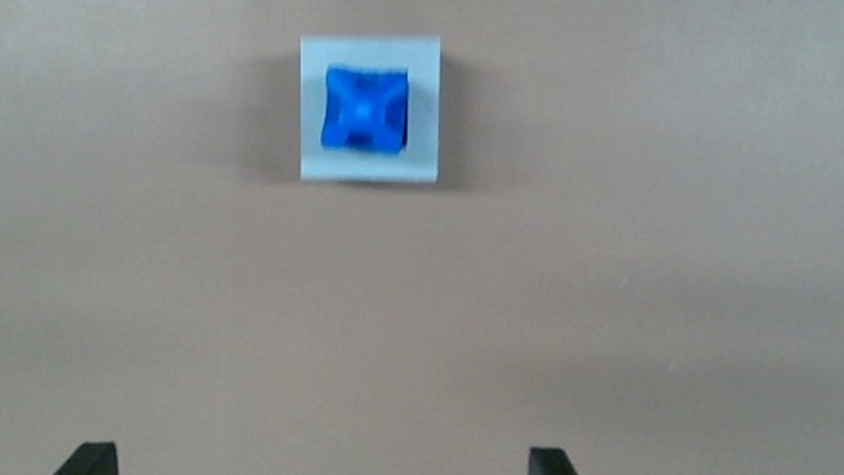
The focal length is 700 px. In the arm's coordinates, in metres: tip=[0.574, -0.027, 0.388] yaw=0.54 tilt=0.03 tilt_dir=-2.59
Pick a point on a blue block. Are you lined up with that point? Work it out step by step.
Blue block: pixel (364, 118)
Where the gripper would land: (385, 210)
Error right in the picture ≈ -0.009 m
Error up in the picture ≈ 0.071 m
Picture right, in the arm's axes = (cos(yaw), sin(yaw)) = (cos(0.54), sin(0.54)) = (0.858, 0.514)
Picture up, in the arm's axes = (-sin(yaw), cos(yaw)) = (-0.514, 0.858)
Move = error right * picture right + error up * picture up = -0.009 * (0.858, 0.514) + 0.071 * (-0.514, 0.858) = (-0.044, 0.056) m
Target = tip + move = (0.574, -0.027) + (-0.044, 0.056) = (0.530, 0.029) m
Distance to move = sqrt((-0.044)^2 + 0.056^2) = 0.071 m
Lined up (within 0.02 m)? 0.071 >= 0.02, so no
